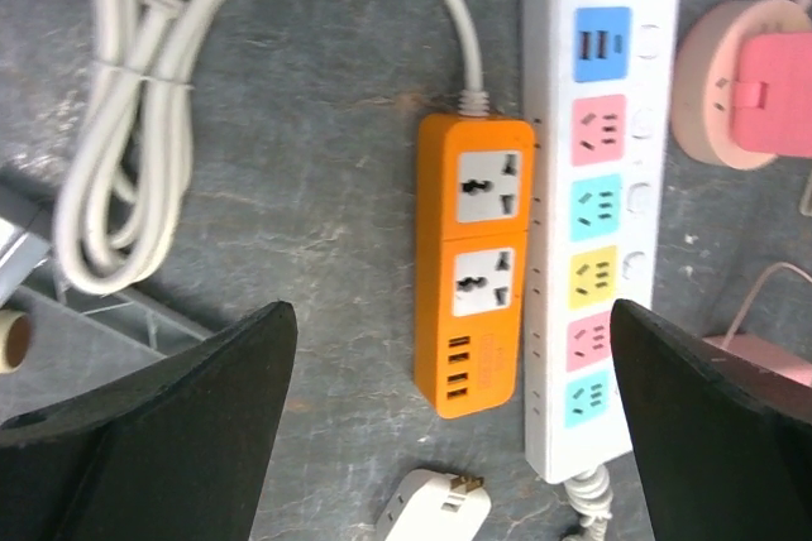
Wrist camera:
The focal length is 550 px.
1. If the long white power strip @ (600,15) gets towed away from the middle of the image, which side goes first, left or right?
right
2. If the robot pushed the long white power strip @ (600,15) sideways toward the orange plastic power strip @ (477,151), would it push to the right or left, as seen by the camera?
left
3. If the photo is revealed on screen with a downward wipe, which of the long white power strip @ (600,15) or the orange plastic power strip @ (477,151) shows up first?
the long white power strip
